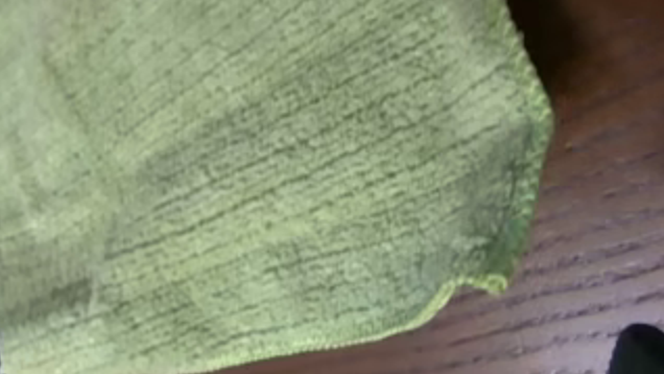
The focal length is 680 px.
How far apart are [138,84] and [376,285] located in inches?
3.58

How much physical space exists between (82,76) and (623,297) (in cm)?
16.1

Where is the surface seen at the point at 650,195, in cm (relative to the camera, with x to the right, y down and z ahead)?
(5.6, 0.1, 12.3)

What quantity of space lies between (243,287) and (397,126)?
0.064m

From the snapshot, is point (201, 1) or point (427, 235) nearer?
point (427, 235)

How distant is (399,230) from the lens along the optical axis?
0.150m

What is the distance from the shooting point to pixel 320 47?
0.497 feet

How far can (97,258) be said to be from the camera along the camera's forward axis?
0.715 ft

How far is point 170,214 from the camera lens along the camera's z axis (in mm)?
189

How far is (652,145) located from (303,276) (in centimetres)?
8.4

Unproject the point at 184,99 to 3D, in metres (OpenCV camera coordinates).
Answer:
(-0.040, -0.024, 0.181)

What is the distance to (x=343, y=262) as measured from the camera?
0.529 feet

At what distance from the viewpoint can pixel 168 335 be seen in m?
0.196

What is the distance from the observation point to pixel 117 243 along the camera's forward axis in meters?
0.207

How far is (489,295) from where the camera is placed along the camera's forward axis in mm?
147

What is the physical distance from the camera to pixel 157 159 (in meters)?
0.193

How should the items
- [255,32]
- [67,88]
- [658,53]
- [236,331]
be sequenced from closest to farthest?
[658,53]
[255,32]
[236,331]
[67,88]

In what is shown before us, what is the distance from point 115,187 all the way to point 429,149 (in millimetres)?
111

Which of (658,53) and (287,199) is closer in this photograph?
(658,53)

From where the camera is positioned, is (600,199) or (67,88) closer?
(600,199)

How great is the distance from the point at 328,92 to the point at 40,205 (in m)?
0.139

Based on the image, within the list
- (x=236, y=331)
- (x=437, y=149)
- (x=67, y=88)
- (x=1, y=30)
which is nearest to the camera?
(x=437, y=149)

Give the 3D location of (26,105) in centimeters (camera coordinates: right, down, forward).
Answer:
(-10.7, -2.8, 23.0)
